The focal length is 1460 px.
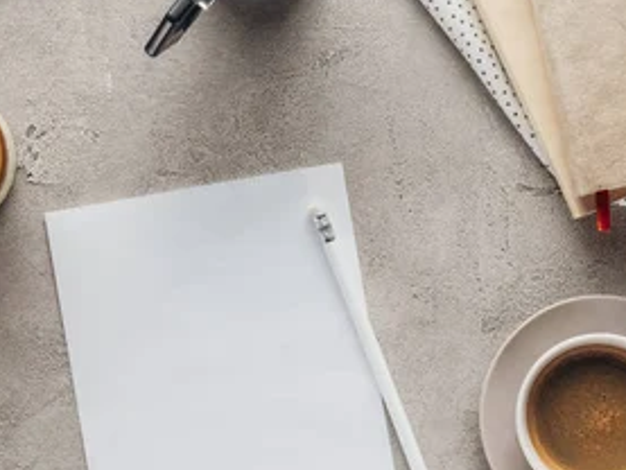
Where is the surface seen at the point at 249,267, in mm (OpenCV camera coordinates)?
(-42, 22, 962)

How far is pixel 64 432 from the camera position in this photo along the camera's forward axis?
956 mm

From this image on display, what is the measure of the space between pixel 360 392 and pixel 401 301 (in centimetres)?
7

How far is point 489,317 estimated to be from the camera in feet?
3.22

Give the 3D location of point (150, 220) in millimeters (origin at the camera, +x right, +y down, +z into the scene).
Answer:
(-107, -10, 957)

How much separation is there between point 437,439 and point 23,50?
37 centimetres

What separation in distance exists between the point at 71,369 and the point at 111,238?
0.30 feet

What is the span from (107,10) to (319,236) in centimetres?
20

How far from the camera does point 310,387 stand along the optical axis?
96 centimetres

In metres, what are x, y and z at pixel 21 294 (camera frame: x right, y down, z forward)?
(-0.19, 0.04, 0.96)

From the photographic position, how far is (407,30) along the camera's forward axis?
974mm

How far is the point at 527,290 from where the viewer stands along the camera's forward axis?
3.23ft

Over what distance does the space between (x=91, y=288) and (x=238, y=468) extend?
153 mm

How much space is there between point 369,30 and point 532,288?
20 cm

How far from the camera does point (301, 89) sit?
97 centimetres

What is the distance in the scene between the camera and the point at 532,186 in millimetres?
982

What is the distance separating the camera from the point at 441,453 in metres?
0.98

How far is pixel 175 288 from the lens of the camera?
3.14ft
